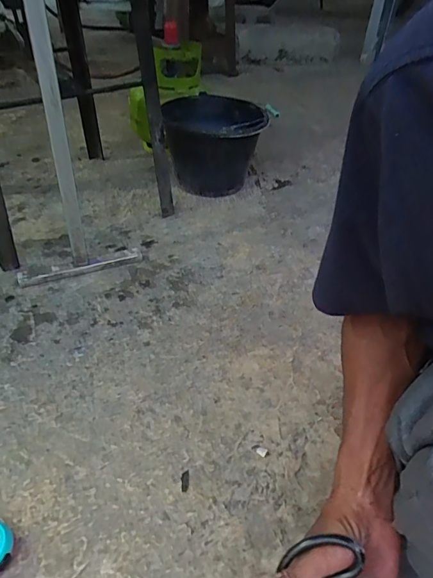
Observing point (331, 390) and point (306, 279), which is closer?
point (331, 390)

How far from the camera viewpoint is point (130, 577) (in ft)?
1.636

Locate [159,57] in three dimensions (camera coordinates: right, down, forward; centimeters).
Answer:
(-13.9, -56.9, 107.0)

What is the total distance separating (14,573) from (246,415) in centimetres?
34.7

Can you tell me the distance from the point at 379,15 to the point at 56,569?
7.070 feet

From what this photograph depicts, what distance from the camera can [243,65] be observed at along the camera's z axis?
1.796 m

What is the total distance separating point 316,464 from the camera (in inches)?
23.72

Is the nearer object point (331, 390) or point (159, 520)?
point (159, 520)

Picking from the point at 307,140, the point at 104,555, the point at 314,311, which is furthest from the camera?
the point at 307,140

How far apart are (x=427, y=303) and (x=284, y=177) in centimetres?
98.3

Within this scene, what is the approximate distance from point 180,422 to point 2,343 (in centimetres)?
34.6

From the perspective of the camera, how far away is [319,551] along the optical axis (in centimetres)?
38.9

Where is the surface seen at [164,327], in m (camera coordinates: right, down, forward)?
(-0.094, 0.070, 0.785)

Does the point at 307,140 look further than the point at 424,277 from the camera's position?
Yes

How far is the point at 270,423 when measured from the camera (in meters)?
0.649

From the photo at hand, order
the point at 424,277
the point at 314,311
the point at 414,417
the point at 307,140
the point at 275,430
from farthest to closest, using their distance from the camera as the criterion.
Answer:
the point at 307,140, the point at 314,311, the point at 275,430, the point at 414,417, the point at 424,277

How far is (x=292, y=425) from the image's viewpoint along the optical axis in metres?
0.649

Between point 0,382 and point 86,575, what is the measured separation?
1.069 feet

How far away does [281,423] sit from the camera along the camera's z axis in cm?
64.9

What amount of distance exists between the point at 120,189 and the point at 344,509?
0.946 m

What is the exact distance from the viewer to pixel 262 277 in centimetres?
89.7

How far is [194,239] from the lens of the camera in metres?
0.986

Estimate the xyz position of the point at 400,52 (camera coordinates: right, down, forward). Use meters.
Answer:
(0.100, -0.128, 0.236)
